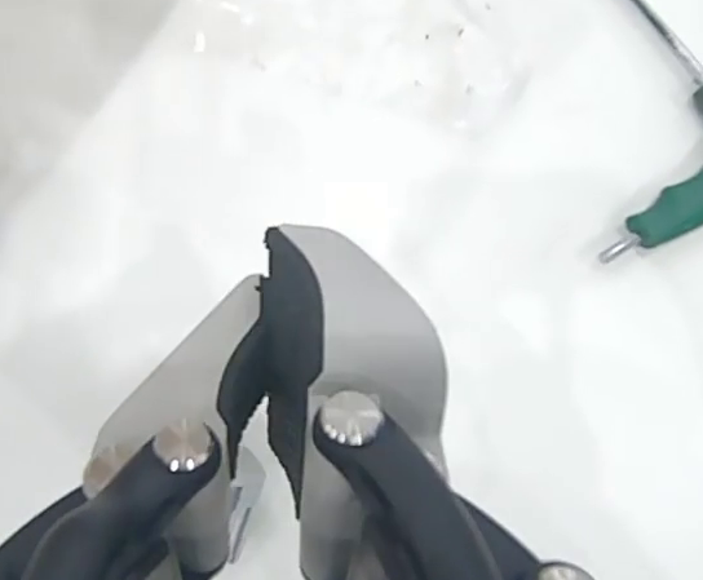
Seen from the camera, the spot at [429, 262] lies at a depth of 22cm.
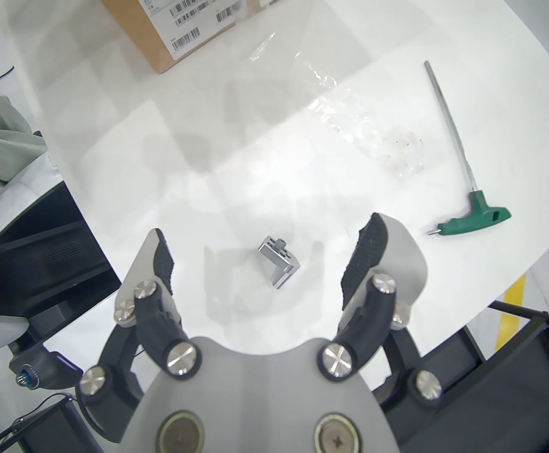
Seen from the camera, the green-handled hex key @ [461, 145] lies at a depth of 20cm.
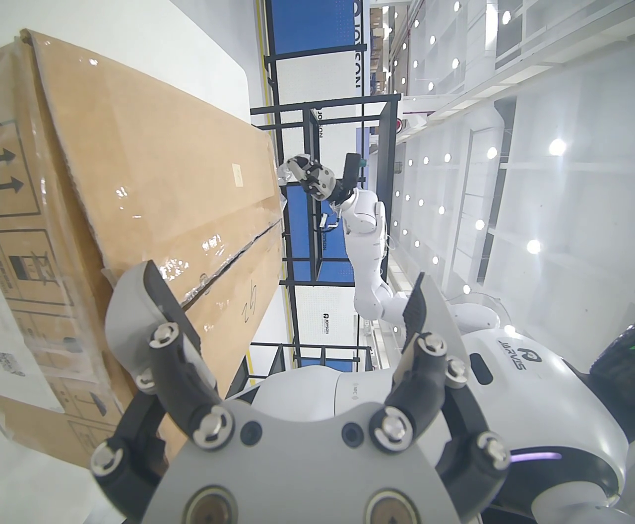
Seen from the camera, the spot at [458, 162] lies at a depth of 461cm.
